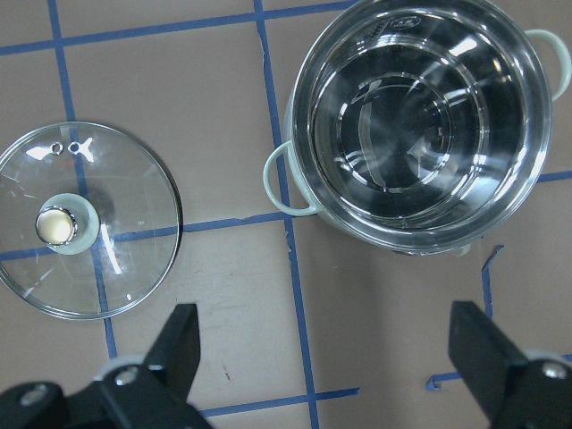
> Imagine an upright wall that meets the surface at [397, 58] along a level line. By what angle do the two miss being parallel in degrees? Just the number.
39
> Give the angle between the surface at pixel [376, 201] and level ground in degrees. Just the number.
22
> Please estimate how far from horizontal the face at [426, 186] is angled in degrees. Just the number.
21
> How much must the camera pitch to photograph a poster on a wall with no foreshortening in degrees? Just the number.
85
